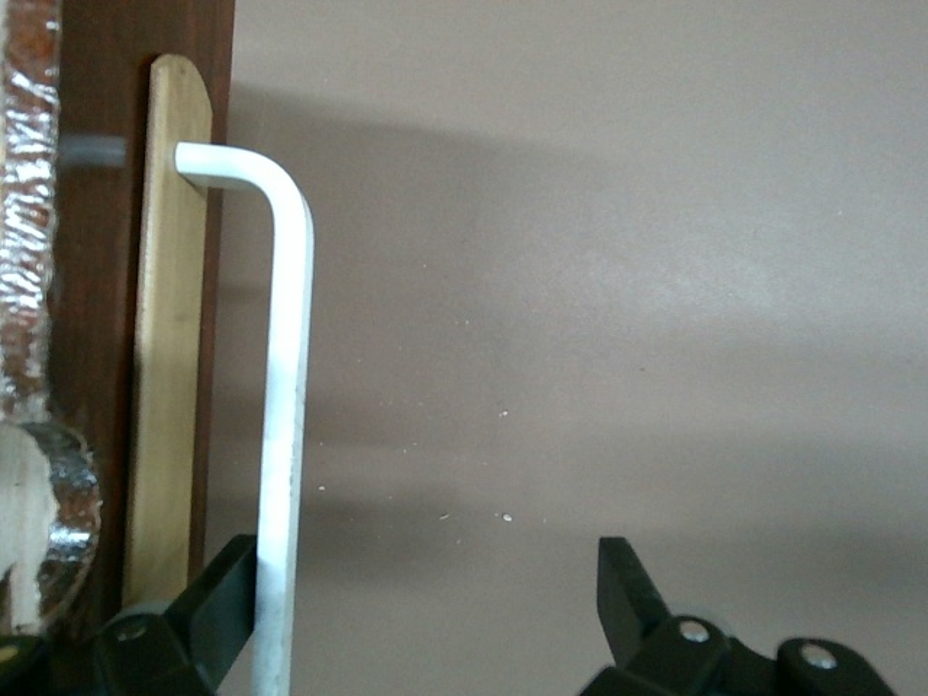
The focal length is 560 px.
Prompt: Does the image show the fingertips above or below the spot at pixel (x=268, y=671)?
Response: Above.

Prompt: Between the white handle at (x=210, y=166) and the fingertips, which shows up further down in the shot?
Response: The fingertips.

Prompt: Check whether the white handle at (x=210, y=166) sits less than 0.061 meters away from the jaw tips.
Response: No.

